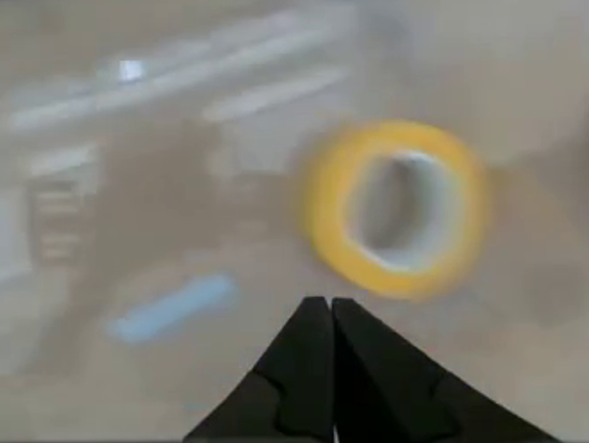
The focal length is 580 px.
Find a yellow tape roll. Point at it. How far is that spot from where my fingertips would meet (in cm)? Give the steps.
Where the fingertips would meet: at (325, 318), depth: about 11.0 cm
Yellow tape roll: at (407, 272), depth: about 20.2 cm
Ahead = object depth - fingertip depth = 20.2 - 11.0 = 9.2 cm
Right of the fingertips: about 3.7 cm
Down from the fingertips: about 0.0 cm
Total distance = sqrt(ahead^2 + right^2 + down^2) = sqrt(9.2^2 + 3.7^2 + 0.0^2) = 9.9 cm
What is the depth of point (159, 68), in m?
0.20
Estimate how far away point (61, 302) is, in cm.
20.4
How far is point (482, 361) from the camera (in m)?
0.25
